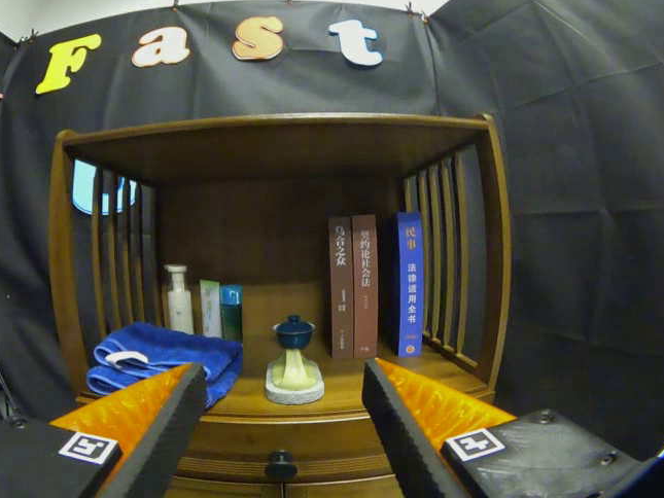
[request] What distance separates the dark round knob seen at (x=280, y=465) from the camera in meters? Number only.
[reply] 0.311
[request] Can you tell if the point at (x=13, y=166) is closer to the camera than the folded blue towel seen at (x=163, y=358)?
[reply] no
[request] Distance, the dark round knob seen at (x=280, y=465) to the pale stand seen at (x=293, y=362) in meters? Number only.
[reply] 0.161
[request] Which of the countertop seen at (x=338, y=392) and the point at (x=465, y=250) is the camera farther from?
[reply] point at (x=465, y=250)
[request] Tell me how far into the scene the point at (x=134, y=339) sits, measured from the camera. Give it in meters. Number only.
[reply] 0.414
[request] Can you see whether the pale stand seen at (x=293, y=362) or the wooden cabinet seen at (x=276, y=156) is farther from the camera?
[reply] wooden cabinet
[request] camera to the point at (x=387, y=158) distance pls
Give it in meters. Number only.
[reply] 0.569
